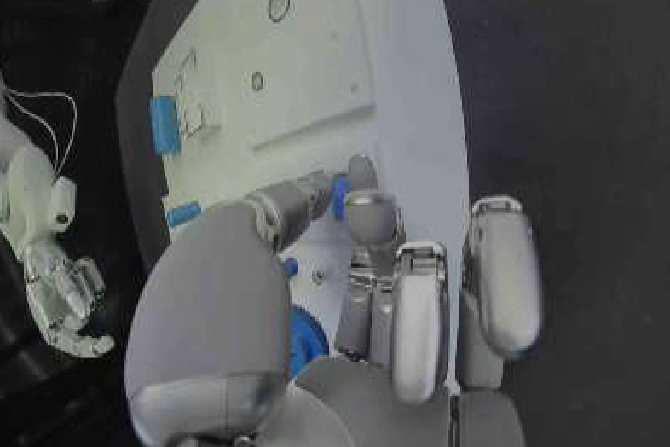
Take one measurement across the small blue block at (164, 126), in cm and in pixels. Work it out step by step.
Real size ≈ 6.3 cm
Edges: (160, 95), (168, 153)
Size in the image = √((168 - 160)² + (153 - 95)²) = 59 px
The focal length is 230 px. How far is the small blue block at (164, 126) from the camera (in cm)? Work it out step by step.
Depth = focal length · real size / size in the image = 230 · 6.3 / 59 = 24.6 cm
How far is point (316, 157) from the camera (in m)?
0.166
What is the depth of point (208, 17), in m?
0.194
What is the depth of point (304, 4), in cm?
13.8
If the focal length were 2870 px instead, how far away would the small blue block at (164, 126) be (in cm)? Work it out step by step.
Depth = focal length · real size / size in the image = 2870 · 6.3 / 59 = 306.5 cm
